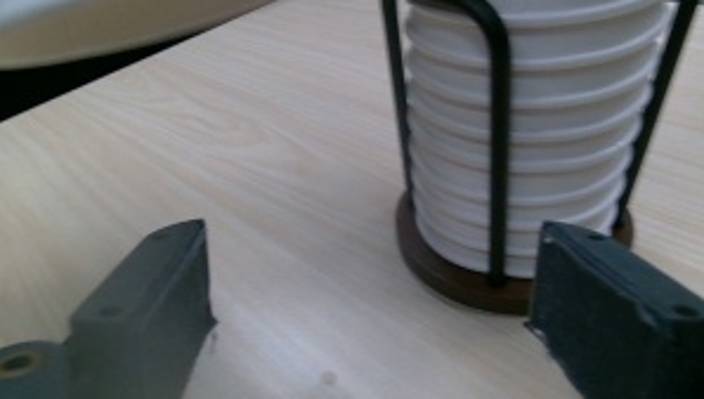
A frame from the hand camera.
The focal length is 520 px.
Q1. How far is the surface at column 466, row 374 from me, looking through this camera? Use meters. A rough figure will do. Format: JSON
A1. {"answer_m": 0.20}

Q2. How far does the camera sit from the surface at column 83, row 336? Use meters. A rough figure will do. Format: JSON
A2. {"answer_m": 0.06}

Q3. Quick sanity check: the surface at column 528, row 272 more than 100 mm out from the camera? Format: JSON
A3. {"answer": true}

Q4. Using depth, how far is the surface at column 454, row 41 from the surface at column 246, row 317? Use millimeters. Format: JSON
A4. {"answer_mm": 146}

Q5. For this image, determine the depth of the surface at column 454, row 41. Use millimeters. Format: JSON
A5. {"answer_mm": 166}

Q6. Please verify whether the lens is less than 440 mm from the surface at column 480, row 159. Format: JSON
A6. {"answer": true}

